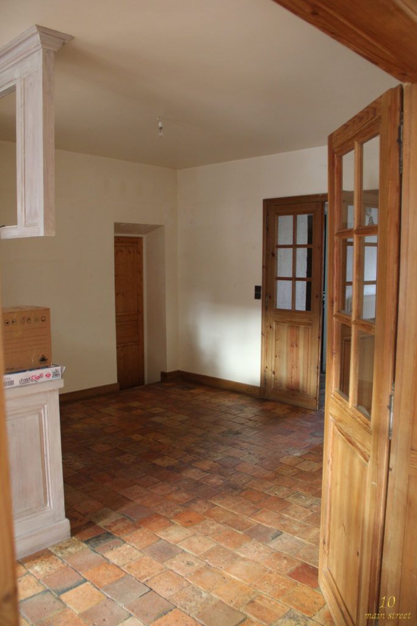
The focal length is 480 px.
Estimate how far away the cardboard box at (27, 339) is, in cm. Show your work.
Edge pixels: (26, 306), (26, 370)
Actual size ≈ 37.9 cm
Apparent size = 370 - 306 = 64 px
Depth = focal length · actual size / apparent size = 480 · 37.9 / 64 = 284.2 cm
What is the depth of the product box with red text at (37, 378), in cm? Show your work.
Edge pixels: (3, 382), (64, 371)
Actual size ≈ 36.3 cm
Apparent size = √((64 - 3)² + (382 - 371)²) = 62 px
Depth = focal length · actual size / apparent size = 480 · 36.3 / 62 = 281.0 cm
